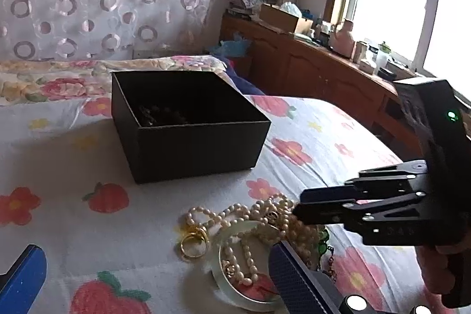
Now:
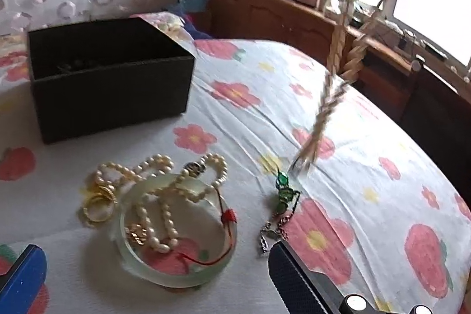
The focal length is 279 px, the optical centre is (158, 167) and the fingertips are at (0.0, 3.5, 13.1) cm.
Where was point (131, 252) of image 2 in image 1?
[228, 283]
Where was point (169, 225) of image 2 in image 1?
[251, 263]
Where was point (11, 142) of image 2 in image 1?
[101, 177]
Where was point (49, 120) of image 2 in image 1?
[147, 164]
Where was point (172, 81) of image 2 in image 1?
[250, 141]
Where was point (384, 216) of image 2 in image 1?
[409, 263]
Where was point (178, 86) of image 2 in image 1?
[253, 146]
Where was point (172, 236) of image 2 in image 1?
[253, 272]
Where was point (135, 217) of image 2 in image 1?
[223, 255]
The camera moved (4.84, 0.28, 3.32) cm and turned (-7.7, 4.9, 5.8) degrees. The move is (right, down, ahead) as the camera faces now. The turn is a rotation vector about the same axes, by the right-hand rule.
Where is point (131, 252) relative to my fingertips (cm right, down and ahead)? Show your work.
Match in image 1: (228, 283)
Lens distortion: too large to triangulate
Depth ≈ 13.7 cm
Right of the camera = (x - centre x) · depth / focal length = (131 - 158) · 13.7 / 279 = -1.3 cm
Down from the camera = (y - centre y) · depth / focal length = (252 - 167) · 13.7 / 279 = 4.2 cm
Offset = (right, down, depth) - fingertips = (-1.3, 4.2, 13.7) - (0.0, 3.5, 13.1) = (-1.3, 0.7, 0.6) cm
Between the fingers? maybe
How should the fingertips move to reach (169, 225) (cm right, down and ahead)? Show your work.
Match in image 1: (251, 263)
Lens distortion: too large to triangulate
Depth ≈ 16.1 cm
Right of the camera = (x - centre x) · depth / focal length = (169 - 158) · 16.1 / 279 = 0.6 cm
Down from the camera = (y - centre y) · depth / focal length = (225 - 167) · 16.1 / 279 = 3.3 cm
Offset = (right, down, depth) - fingertips = (0.6, 3.3, 16.1) - (0.0, 3.5, 13.1) = (0.6, -0.2, 3.0) cm
Between the fingers? no
